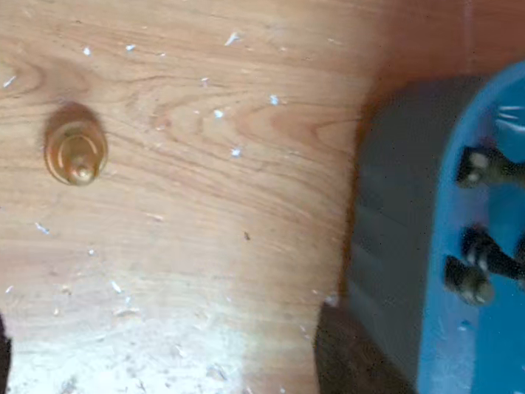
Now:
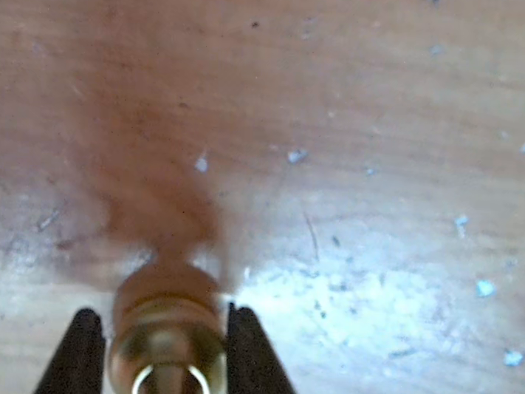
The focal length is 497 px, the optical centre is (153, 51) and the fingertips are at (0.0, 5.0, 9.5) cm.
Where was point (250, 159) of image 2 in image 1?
[109, 49]
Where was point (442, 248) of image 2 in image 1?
[197, 93]
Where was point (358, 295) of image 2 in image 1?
[162, 119]
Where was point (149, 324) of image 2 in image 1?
[60, 127]
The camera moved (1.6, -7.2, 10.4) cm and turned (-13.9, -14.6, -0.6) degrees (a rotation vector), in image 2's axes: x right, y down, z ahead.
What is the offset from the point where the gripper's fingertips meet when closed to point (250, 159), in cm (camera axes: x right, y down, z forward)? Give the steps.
Match in image 1: (109, 49)
Lens distortion: small
Without the rotation = (109, 49) rotated by (13.9, 14.6, 0.6) degrees = (238, -75)
Disparity in y = -75 - 159 = -234 px
Pixels from centre = -75 - 51 = -126 px
Depth = (focal length · move down - pixels from centre · move ahead) / disparity = (497 · (-7.2) - (-126) · 10.4) / (-234) = (-3578.4 - (-1310.4)) / (-234) = -2268 / (-234) = 9.7 cm
Right of the camera = (x - centre x) · depth / focal length = (250 - 153) · 9.7 / 497 = 1.9 cm
Down from the camera = (y - centre y) · depth / focal length = (159 - 51) · 9.7 / 497 = 2.1 cm
From the fingertips = (right, down, depth) - fingertips = (1.9, 2.1, 9.7) - (0.0, 5.0, 9.5) = (1.9, -2.9, 0.2) cm
Between the fingers? no
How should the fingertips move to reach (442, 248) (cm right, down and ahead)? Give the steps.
Match in image 1: (197, 93)
Lens distortion: small
Without the rotation = (197, 93) rotated by (13.9, 14.6, 0.6) degrees = (332, -29)
Disparity in y = -29 - 248 = -277 px
Pixels from centre = -29 - 51 = -80 px
Depth = (focal length · move down - pixels from centre · move ahead) / disparity = (497 · (-7.2) - (-80) · 10.4) / (-277) = (-3578.4 - (-832)) / (-277) = -2746.4 / (-277) = 9.9 cm
Right of the camera ≈ 5.8 cm
Down from the camera ≈ 3.7 cm
From the fingertips = (right, down, depth) - fingertips = (5.8, 3.7, 9.9) - (0.0, 5.0, 9.5) = (5.8, -1.3, 0.4) cm
Between the fingers? no
